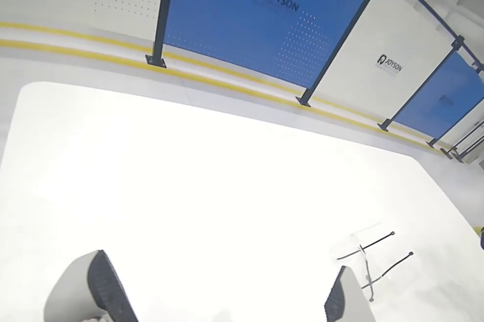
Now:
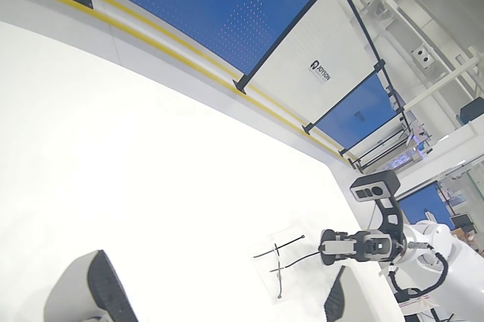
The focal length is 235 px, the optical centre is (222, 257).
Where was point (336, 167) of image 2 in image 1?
[428, 159]
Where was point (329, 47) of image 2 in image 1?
[394, 38]
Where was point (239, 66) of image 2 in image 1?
[301, 82]
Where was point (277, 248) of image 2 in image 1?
[363, 248]
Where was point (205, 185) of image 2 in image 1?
[279, 194]
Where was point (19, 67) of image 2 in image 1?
[125, 125]
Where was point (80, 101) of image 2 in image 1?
[169, 142]
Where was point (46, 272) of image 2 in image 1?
[155, 273]
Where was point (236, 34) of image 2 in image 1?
[294, 53]
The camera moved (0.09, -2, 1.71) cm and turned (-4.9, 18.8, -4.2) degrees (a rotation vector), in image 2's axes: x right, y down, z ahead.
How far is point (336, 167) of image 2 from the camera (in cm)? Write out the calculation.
Same point in image 1: (428, 159)
Lens distortion: too large to triangulate
Depth ≈ 364.9 cm
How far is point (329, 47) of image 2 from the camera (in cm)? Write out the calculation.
Same point in image 1: (394, 38)
Lens distortion: too large to triangulate
Depth ≈ 224.6 cm
